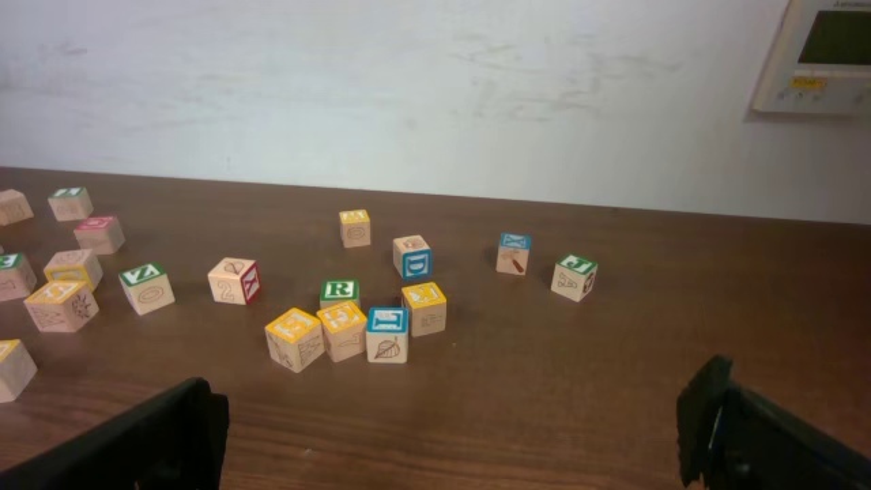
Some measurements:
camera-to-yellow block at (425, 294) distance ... 36.9 cm
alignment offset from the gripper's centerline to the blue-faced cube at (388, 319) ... Left 3.5 cm, then down 12.3 cm
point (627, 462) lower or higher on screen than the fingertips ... Lower
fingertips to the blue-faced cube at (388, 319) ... 24.9 cm
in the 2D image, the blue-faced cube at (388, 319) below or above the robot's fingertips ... Above
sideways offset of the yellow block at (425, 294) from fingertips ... Left 0.7 cm
